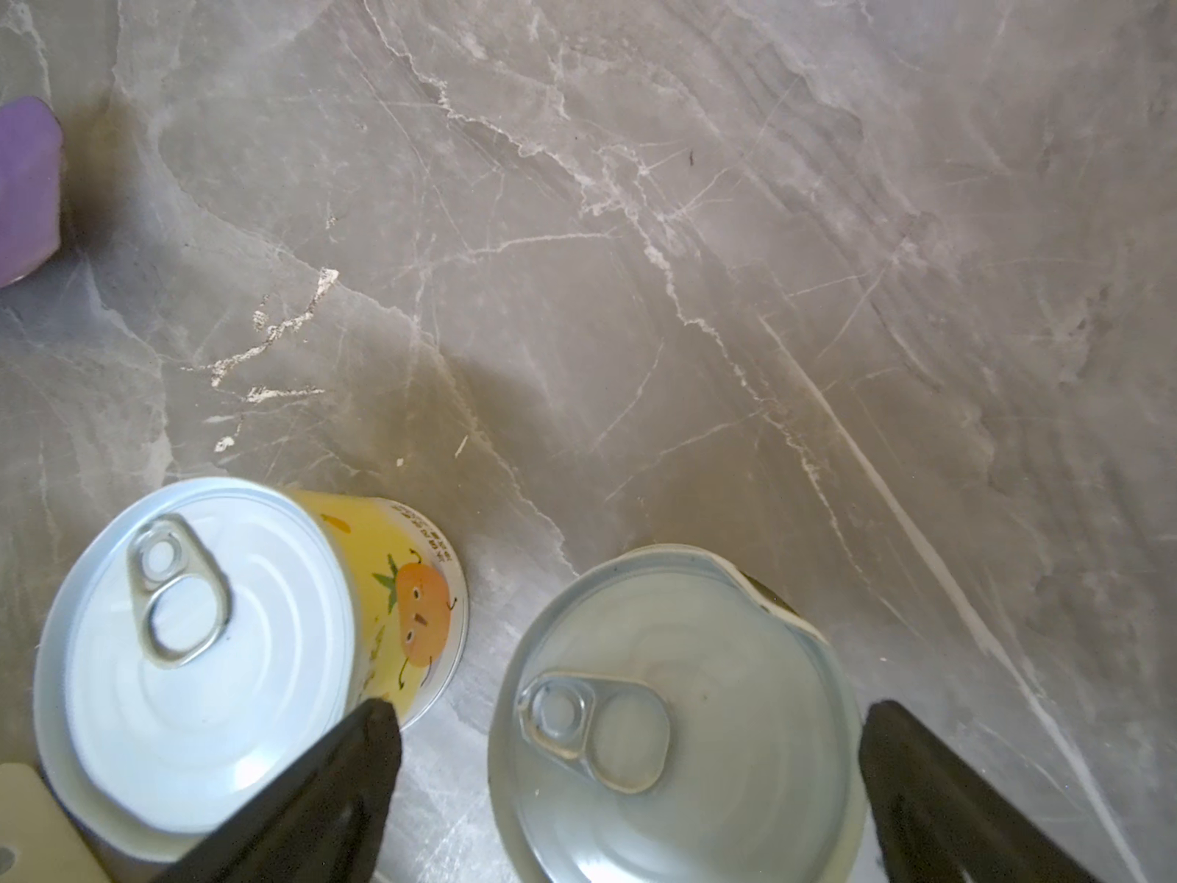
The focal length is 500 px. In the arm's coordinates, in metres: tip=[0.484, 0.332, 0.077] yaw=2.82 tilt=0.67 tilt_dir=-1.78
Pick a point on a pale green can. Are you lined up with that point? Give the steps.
Pale green can: pixel (671, 725)
Going straight down, the gripper lands at: (625, 721)
Gap right in the image ≈ 0.009 m
Gap up in the image ≈ -0.001 m
Image right, in the arm's axes = (cos(yaw), sin(yaw)) = (cos(2.82), sin(2.82)) = (-0.949, 0.316)
Image up, in the arm's axes = (-sin(yaw), cos(yaw)) = (-0.316, -0.949)
Move = gap right * image right + gap up * image up = 0.009 * (-0.949, 0.316) + (-0.001) * (-0.316, -0.949) = (-0.008, 0.004) m
Goal = tip + move = (0.484, 0.332) + (-0.008, 0.004) = (0.476, 0.336) m
Length of the move = sqrt((-0.008)^2 + 0.004^2) = 0.009 m
Lined up (within 0.02 m)? 0.009 < 0.02, so yes
